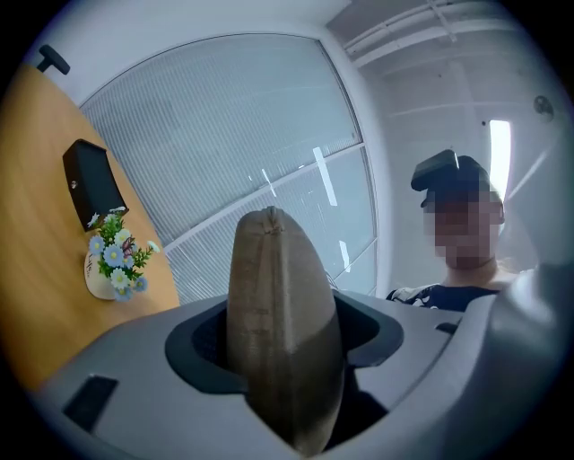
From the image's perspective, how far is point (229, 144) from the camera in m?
0.631

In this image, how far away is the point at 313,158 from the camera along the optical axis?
0.876m

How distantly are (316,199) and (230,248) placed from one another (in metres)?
0.675

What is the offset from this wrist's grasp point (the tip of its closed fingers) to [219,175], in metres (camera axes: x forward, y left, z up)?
(0.544, 0.362, 0.326)

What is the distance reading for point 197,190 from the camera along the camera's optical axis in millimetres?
623

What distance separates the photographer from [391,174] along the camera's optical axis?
1.415 m

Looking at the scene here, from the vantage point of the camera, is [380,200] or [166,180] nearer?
[166,180]

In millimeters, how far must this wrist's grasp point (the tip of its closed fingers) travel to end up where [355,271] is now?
1709

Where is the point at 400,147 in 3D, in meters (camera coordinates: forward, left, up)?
(1.415, -1.625, 1.123)

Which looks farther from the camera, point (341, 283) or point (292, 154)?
point (341, 283)

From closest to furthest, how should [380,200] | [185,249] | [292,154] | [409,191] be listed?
[185,249] < [292,154] < [380,200] < [409,191]

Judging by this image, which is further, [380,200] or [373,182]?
[380,200]

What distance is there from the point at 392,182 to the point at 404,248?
1.195 meters

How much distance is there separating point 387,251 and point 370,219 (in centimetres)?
93.4

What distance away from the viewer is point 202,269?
0.726 meters

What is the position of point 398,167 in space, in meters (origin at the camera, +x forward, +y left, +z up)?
(1.484, -1.581, 0.832)

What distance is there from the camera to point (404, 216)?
1.772m

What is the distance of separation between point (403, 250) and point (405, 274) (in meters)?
0.491

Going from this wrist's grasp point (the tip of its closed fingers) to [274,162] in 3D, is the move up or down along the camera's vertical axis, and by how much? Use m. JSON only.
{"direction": "up", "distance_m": 0.443}

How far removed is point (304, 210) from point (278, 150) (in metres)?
0.434

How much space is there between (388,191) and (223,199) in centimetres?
184.3

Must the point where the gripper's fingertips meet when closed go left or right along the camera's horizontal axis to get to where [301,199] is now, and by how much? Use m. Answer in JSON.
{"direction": "right", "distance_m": 0.101}

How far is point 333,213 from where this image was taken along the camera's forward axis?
1085mm

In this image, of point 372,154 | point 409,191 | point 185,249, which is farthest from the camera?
point 409,191

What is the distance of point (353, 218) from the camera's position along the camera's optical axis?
123.2 cm

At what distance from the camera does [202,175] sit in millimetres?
616

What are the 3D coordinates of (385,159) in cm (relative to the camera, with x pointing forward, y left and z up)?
(128.1, -116.3, 79.0)
